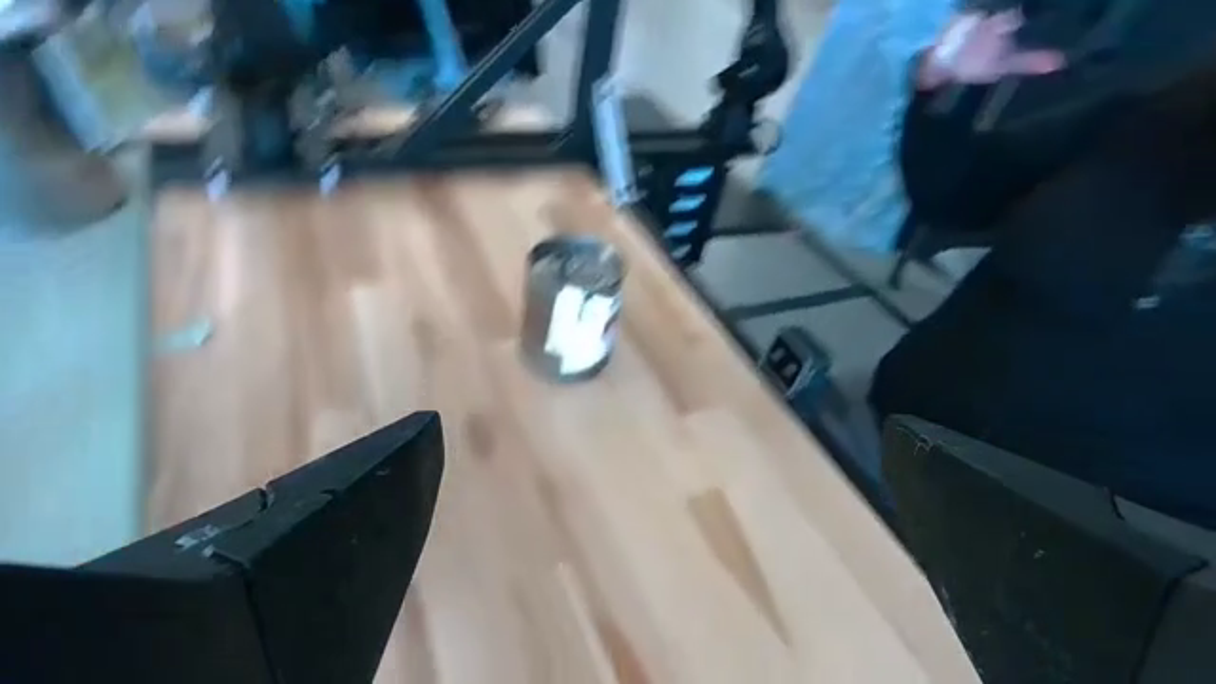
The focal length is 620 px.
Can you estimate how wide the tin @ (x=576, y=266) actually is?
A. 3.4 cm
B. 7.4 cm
B. 7.4 cm

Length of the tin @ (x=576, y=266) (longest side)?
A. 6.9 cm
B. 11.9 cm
B. 11.9 cm

